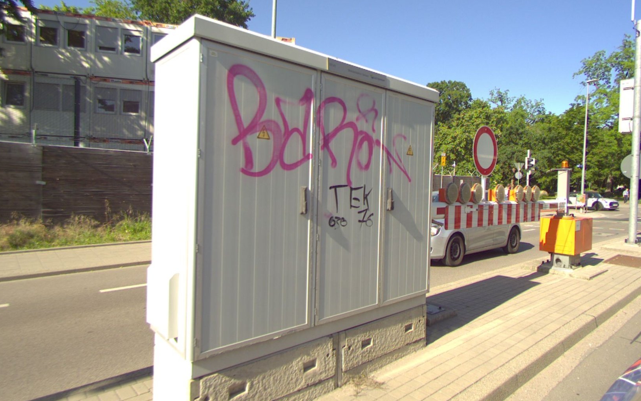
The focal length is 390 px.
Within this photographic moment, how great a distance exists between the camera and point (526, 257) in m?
8.43

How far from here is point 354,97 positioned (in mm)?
2685

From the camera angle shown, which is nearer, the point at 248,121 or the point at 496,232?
the point at 248,121

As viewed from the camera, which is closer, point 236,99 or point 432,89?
point 236,99

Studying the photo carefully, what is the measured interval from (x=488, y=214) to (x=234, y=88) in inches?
144

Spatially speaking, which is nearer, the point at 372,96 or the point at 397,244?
the point at 372,96

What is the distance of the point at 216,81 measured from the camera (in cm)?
199

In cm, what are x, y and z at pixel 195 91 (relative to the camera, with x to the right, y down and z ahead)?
(-63, -53, 195)

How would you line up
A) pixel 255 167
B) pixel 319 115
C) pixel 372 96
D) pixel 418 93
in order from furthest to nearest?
pixel 418 93 → pixel 372 96 → pixel 319 115 → pixel 255 167

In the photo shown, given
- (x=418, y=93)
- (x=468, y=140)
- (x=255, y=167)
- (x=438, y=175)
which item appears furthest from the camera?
(x=468, y=140)

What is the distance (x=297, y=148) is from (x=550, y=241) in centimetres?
573

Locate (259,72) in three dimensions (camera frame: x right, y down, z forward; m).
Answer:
(-0.35, -0.69, 2.16)

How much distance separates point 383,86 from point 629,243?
30.4 ft

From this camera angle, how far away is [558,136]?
153 ft

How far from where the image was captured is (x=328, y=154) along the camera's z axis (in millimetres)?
2561

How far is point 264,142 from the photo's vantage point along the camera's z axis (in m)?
2.24

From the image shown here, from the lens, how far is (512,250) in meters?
9.24

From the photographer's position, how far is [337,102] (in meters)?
2.55

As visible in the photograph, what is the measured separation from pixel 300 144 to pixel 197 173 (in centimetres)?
67

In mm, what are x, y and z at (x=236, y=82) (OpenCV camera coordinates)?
(-451, -610, 2067)

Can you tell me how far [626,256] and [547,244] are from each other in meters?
2.53

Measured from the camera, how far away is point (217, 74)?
6.52 ft

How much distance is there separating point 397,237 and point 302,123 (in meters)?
5.84
